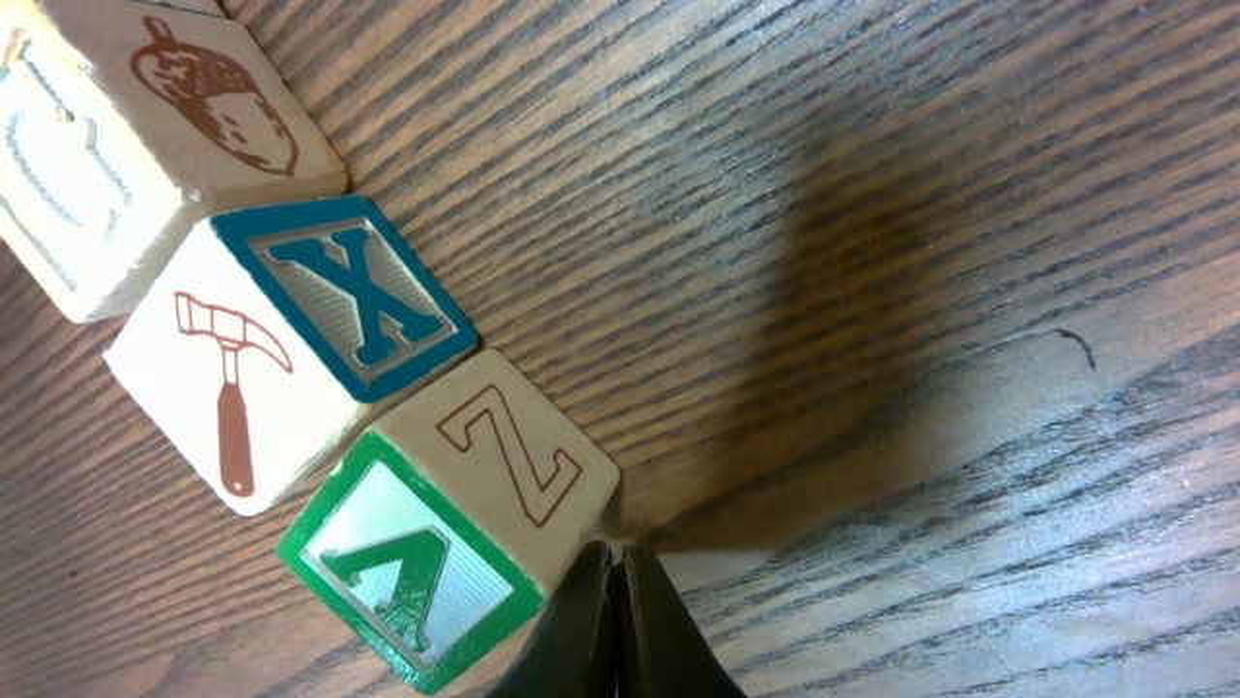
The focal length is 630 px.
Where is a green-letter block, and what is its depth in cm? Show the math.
Position in the image: (384, 551)
Opposite edges: (321, 489), (489, 650)
Apparent size = sqrt((489 - 321)**2 + (650 - 489)**2) = 233 px
Actual size ~ 3.0 cm
Depth = focal length * actual size / apparent size = 630 * 3.0 / 233 = 8.1 cm
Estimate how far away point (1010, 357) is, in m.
0.081
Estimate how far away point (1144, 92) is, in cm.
6.9
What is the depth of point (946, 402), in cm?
8.5
